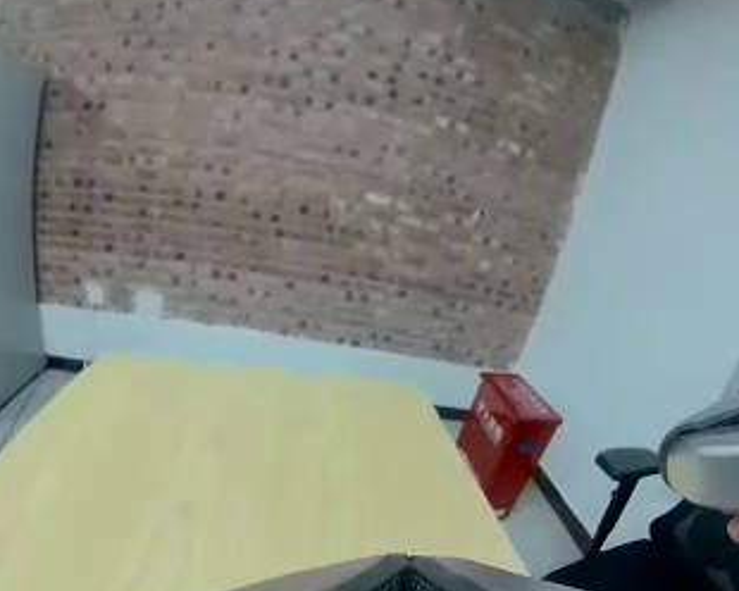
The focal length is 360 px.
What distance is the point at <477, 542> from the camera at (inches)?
11.8 inches
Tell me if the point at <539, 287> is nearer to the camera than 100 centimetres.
no
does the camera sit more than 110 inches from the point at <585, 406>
no
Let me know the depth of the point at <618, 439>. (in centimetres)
113.6 centimetres
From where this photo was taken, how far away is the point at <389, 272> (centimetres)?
172.4 centimetres
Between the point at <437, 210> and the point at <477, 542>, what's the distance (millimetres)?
1525 millimetres
